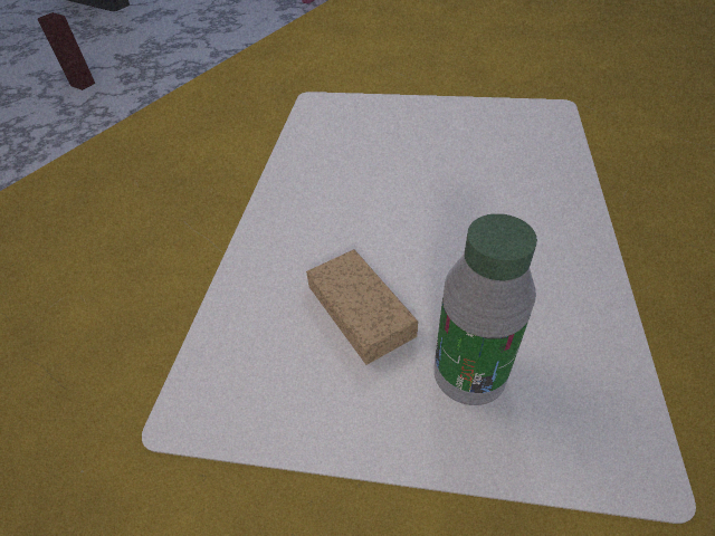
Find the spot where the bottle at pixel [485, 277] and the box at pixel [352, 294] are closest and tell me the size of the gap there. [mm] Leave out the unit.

18

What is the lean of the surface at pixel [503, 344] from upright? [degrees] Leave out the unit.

0

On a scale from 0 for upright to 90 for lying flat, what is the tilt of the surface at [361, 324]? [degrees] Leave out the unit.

90

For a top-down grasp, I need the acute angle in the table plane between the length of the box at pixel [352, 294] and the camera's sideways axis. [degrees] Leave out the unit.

59

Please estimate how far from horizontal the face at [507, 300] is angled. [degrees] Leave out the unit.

68

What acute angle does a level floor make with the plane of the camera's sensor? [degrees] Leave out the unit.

43

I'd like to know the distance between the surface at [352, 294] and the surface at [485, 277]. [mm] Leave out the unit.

123

